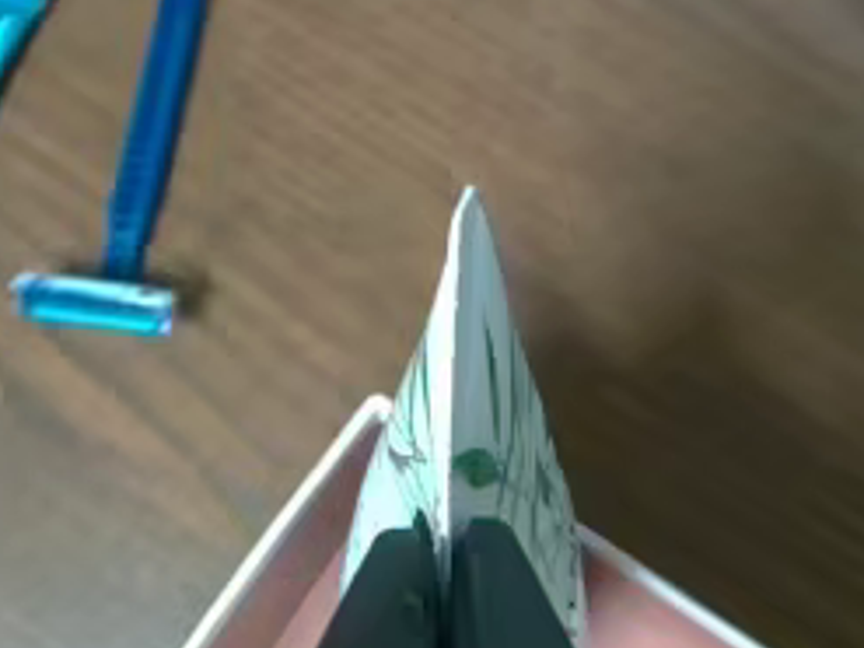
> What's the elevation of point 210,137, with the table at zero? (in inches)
0.0 in.
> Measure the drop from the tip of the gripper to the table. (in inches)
8.1 in.
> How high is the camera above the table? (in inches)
12.1 in.
